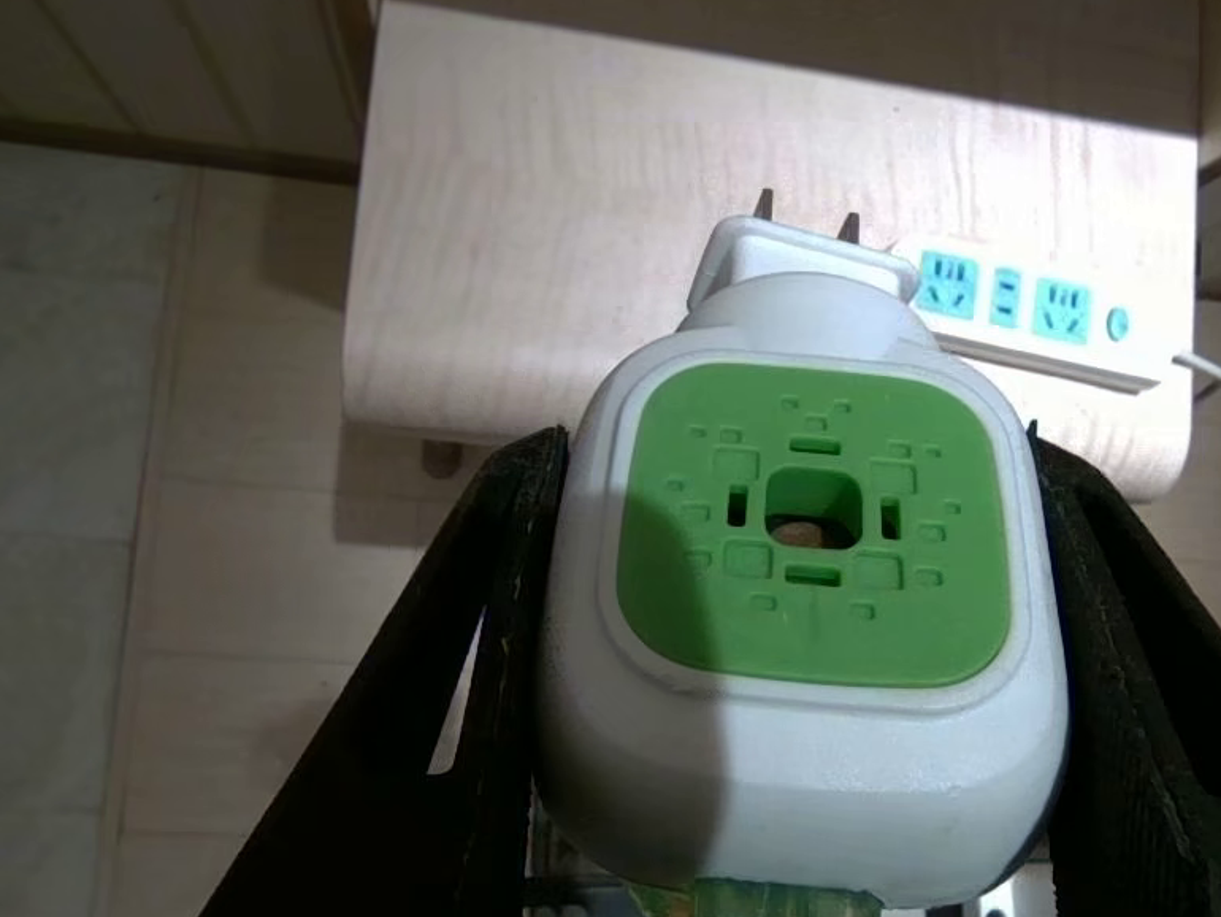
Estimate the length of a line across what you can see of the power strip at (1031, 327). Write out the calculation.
Real span ≈ 5.9 cm
Endpoints: (1021, 369), (1049, 260)
Span in the image = √((1049 - 1021)² + (369 - 260)²) = 113 px
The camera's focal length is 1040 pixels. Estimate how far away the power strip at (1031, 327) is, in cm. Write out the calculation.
Distance = focal length · real span / span in the image = 1040 · 5.9 / 113 = 54.3 cm
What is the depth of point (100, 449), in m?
1.213
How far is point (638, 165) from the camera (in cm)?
54.2
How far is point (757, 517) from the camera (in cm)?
9.9
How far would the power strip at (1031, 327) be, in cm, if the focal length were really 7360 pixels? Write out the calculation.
Distance = focal length · real span / span in the image = 7360 · 5.9 / 113 = 384.3 cm
